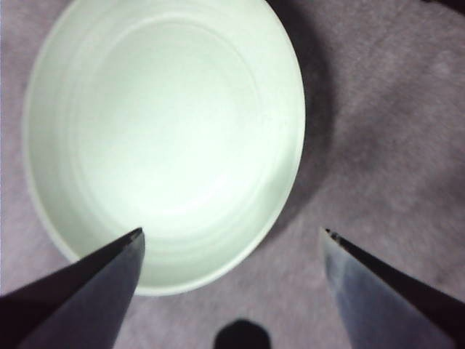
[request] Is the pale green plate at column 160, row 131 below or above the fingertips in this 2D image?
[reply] In the 2D image, the pale green plate at column 160, row 131 is above the fingertips.
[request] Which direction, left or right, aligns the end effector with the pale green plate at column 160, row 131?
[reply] Left for the pale green plate at column 160, row 131.
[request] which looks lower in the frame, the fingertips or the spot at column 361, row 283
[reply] In the frame, the spot at column 361, row 283 appears lower than the fingertips.
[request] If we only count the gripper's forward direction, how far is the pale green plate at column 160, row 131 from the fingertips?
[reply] I'd say 4.2 inches.
